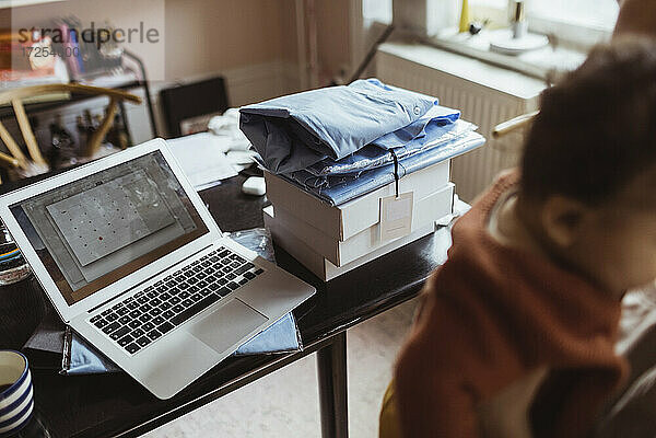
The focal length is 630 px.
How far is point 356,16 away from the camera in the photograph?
2.70 meters

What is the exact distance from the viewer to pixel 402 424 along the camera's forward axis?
58 centimetres

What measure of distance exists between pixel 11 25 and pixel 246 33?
1108 millimetres

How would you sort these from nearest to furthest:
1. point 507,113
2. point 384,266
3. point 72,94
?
point 384,266 → point 507,113 → point 72,94

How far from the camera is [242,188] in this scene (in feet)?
4.71

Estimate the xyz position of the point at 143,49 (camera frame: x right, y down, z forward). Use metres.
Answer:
(-0.89, -0.81, 3.05)

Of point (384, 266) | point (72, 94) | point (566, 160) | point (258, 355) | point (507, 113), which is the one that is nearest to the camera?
point (566, 160)

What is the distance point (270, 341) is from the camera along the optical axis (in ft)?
3.23

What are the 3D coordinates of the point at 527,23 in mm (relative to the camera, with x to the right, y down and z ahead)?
(737, -720, 2340)

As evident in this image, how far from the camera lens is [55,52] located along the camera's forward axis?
106 inches

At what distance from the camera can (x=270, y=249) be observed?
121 centimetres

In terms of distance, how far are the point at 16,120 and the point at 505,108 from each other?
6.16 ft

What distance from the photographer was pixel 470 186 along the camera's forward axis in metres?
2.35

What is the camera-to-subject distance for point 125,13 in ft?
9.68

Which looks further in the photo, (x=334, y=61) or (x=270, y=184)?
(x=334, y=61)

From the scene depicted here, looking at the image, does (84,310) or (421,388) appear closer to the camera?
(421,388)

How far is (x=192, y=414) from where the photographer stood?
1.88 meters

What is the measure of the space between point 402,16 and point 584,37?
74 cm

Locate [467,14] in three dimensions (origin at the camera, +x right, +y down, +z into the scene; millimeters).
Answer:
(547, -800, 2486)

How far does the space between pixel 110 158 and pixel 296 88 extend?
7.56 ft

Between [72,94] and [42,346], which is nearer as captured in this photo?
[42,346]

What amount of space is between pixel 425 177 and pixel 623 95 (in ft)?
2.21

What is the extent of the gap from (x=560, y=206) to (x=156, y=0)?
287 centimetres
